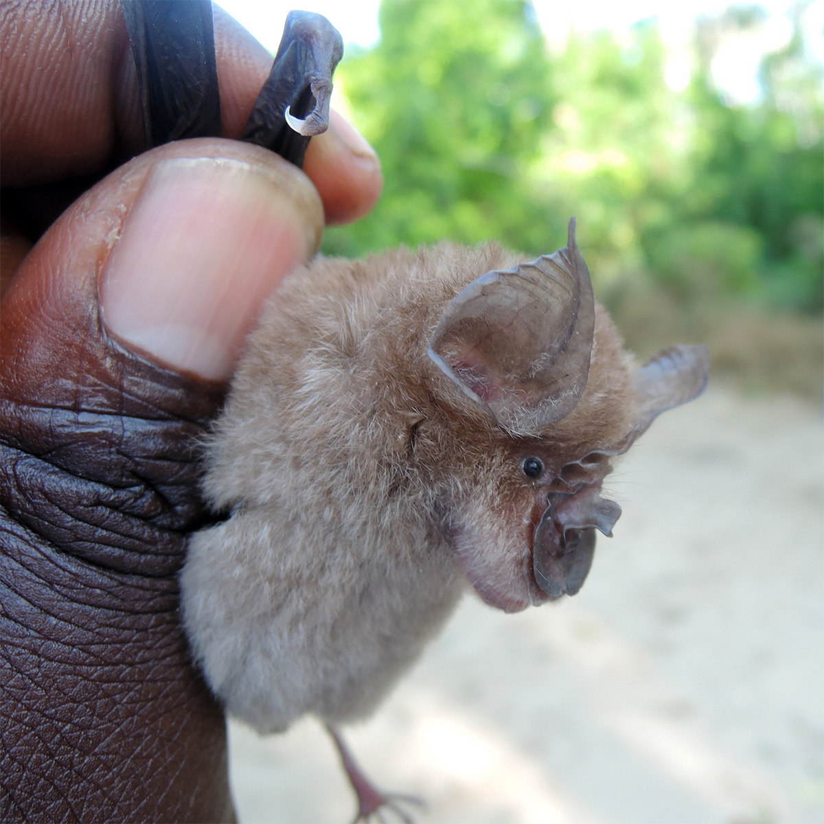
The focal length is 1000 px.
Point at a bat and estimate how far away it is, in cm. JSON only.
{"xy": [388, 427], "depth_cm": 8.2}
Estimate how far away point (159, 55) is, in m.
0.088
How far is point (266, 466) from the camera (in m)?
0.082
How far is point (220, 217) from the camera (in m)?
0.089
